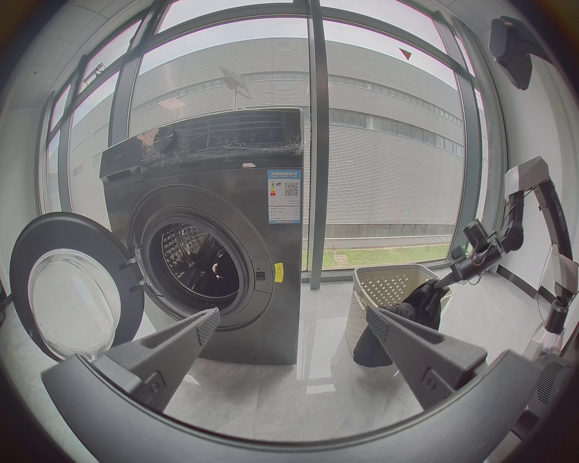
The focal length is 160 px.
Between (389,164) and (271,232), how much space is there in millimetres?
1008

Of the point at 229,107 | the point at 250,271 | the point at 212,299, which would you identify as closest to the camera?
the point at 250,271

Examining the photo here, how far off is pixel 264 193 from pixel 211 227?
0.477ft

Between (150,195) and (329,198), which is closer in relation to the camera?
(150,195)

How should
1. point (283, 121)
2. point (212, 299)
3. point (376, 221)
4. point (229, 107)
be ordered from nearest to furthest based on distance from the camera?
point (283, 121) < point (212, 299) < point (229, 107) < point (376, 221)

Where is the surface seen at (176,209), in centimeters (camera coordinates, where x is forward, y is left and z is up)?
(32.0, 26.5, 5.2)

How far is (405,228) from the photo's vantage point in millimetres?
1050

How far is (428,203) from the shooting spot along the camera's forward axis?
3.238 feet

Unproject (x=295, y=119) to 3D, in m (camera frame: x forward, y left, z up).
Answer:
(0.265, -0.013, 0.218)

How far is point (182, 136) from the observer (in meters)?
0.26

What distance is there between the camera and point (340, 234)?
1039 millimetres

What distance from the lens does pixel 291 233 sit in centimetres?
33.9

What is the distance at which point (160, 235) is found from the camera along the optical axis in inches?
15.71

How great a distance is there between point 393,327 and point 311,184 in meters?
0.86

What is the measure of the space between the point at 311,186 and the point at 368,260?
724 mm

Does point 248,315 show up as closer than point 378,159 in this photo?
Yes

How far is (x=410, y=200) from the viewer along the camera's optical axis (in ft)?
3.20

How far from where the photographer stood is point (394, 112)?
76.4 cm

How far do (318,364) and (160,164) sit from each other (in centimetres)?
85.6

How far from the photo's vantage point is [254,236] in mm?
341

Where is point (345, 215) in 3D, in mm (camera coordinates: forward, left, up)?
(994, -374, 105)

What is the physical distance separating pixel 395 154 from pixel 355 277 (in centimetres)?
89.6

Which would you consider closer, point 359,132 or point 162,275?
point 162,275
